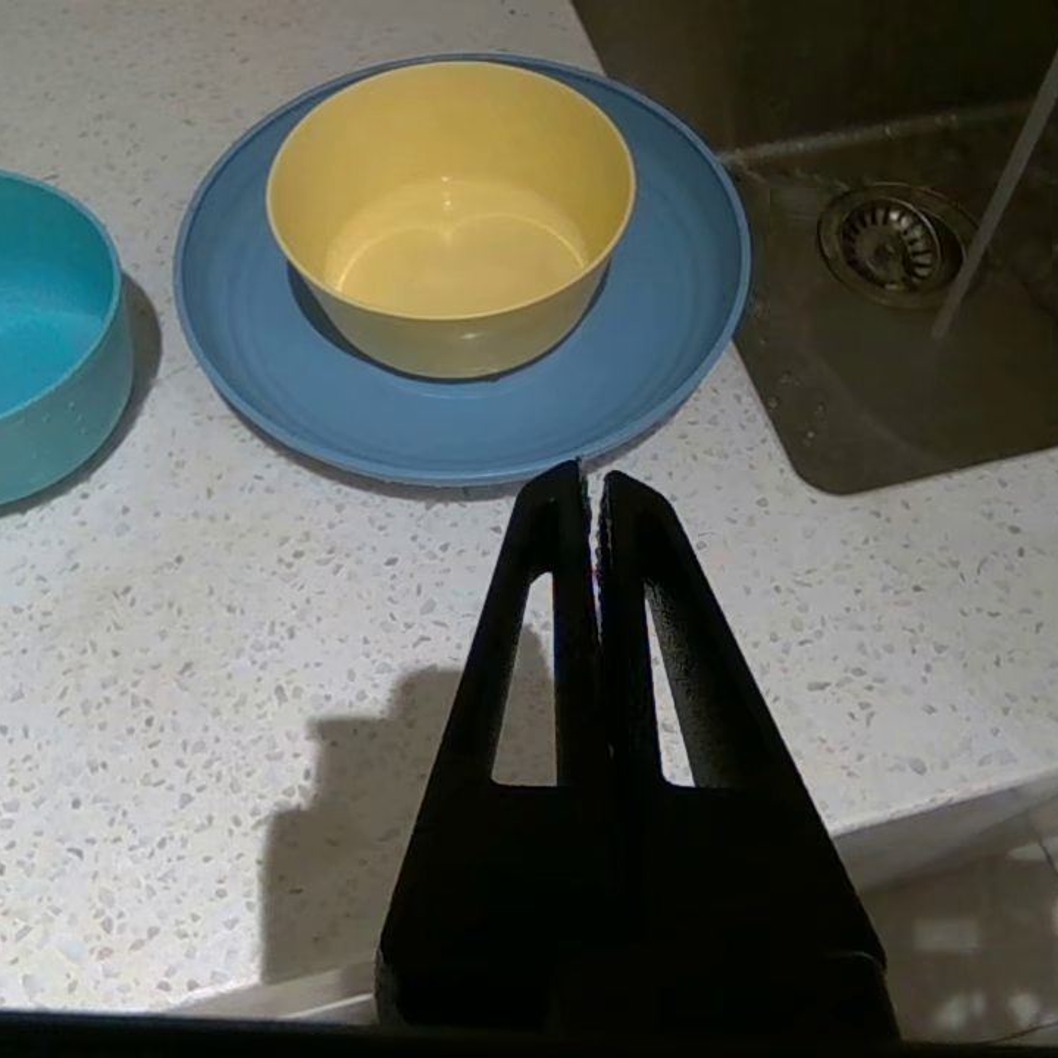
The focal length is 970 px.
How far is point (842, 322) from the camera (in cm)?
62.2
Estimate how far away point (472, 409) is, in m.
0.34
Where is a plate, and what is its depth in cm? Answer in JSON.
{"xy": [419, 431], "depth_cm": 33.6}
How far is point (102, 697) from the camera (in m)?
0.30
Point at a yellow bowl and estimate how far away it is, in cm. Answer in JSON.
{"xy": [451, 181], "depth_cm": 38.1}
